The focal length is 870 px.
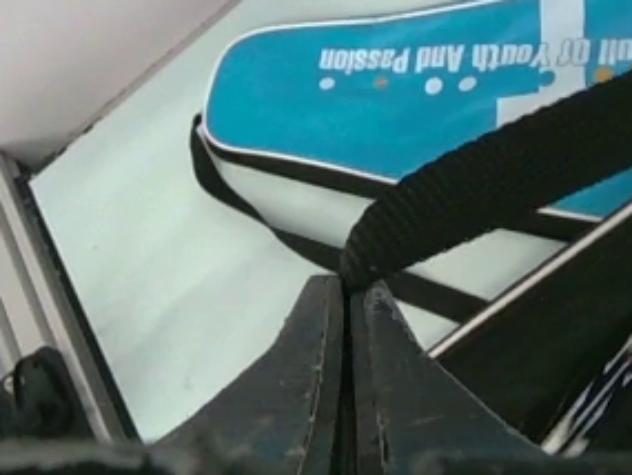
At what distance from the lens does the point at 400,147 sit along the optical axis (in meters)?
0.562

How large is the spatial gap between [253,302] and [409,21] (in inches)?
8.67

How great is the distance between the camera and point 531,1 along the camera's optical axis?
55.7 centimetres

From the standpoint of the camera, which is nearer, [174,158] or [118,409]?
[118,409]

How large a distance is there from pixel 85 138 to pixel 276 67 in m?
0.184

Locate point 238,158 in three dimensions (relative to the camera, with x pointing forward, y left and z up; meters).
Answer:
(0.614, 0.054, 0.056)

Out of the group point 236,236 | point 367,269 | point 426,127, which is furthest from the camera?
point 236,236

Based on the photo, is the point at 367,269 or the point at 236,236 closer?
the point at 367,269

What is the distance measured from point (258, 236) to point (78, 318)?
15.5cm

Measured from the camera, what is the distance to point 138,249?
64.2 cm

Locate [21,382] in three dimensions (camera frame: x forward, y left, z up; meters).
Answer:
(0.627, 0.208, -0.102)

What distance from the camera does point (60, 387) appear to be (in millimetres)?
610

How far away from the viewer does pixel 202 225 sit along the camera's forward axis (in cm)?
62.3

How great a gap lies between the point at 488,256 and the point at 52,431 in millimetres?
313

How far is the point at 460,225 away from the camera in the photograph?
0.147m

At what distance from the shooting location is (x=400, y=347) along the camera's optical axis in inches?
4.16

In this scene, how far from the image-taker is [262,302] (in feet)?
1.901

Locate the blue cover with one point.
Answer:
(524,65)
